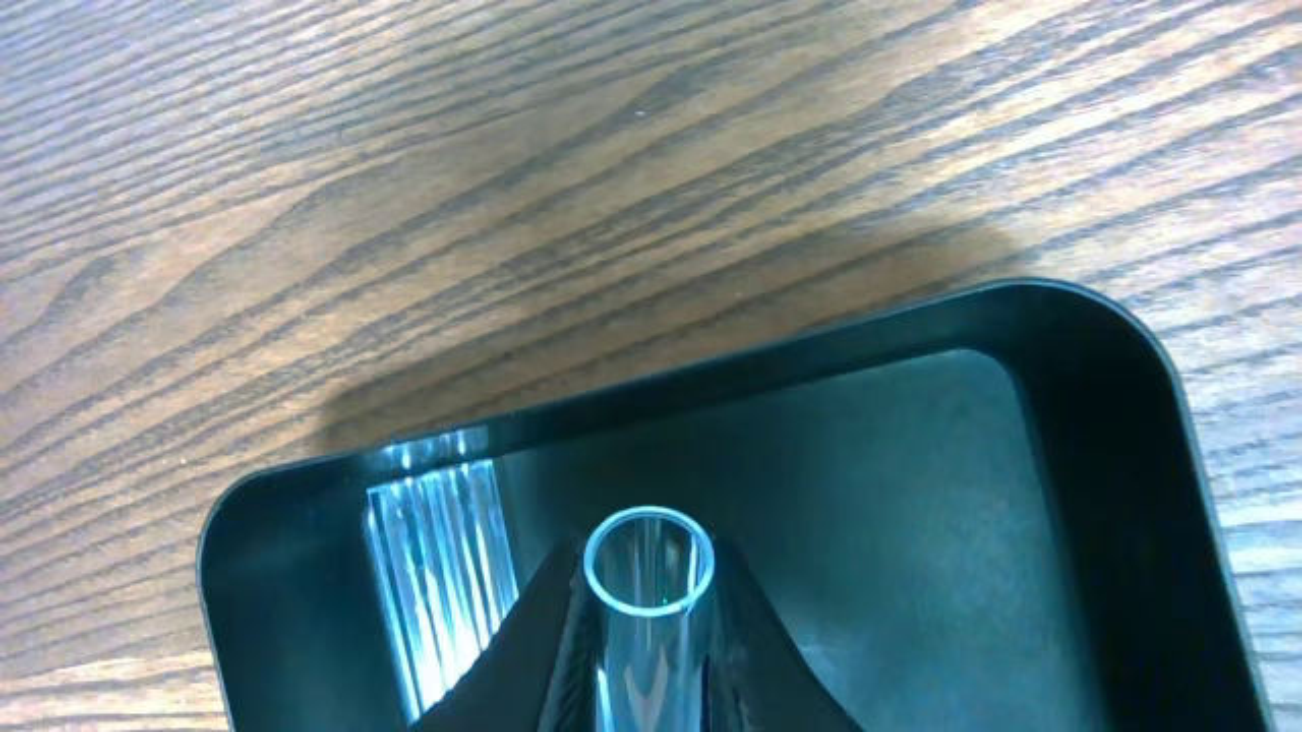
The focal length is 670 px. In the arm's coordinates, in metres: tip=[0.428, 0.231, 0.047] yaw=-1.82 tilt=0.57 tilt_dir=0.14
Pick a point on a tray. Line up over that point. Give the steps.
Tray: at (1109, 436)
Spot straight below the gripper: (713, 507)
Gap right in the image ≈ 0.075 m
Gap up in the image ≈ 0.021 m
Image right, in the arm's axes = (cos(yaw), sin(yaw)) = (cos(-1.82), sin(-1.82)) = (-0.247, -0.969)
Image up, in the arm's axes = (-sin(yaw), cos(yaw)) = (0.969, -0.247)
Move = gap right * image right + gap up * image up = 0.075 * (-0.247, -0.969) + 0.021 * (0.969, -0.247) = (0.002, -0.078) m
Goal = tip + move = (0.428, 0.231) + (0.002, -0.078) = (0.430, 0.153) m
Length of the move = sqrt(0.002^2 + (-0.078)^2) = 0.078 m
Lined up before moving (within 0.02 m)? 0.078 >= 0.02, so no
